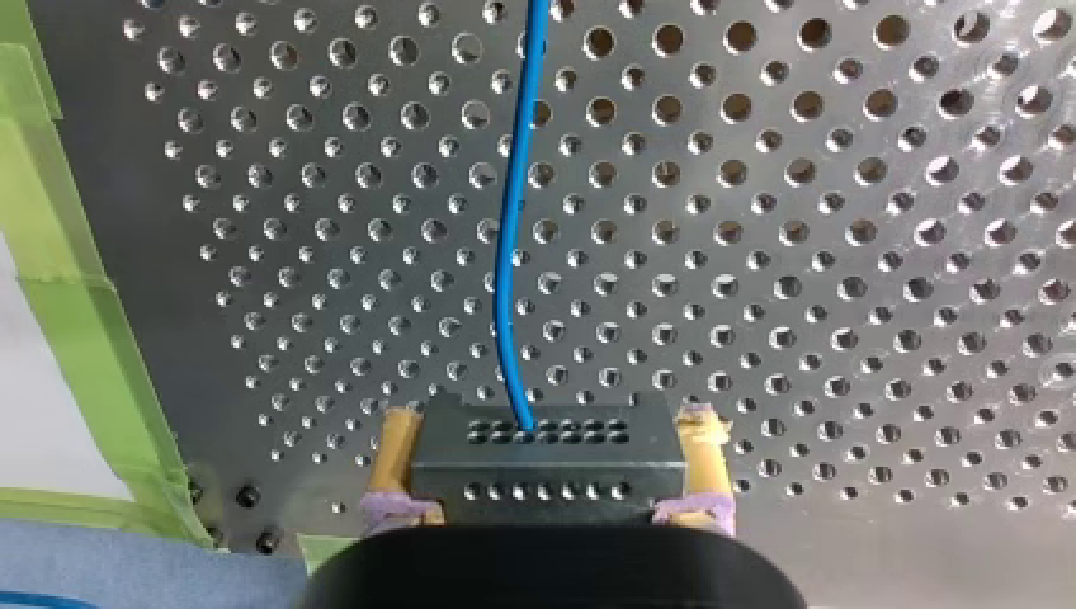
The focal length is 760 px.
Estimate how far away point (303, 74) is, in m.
0.242
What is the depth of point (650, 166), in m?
0.238
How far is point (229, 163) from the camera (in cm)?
26.3
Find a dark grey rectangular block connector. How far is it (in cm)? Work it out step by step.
Location: (587, 470)
Edge pixels: (414, 458), (681, 458)
Span in pixels = 681 − 414 = 267 px
Real span ≈ 3.8 cm
Depth = focal length × real span ÷ span in pixels = 760 × 3.8 ÷ 267 = 10.8 cm
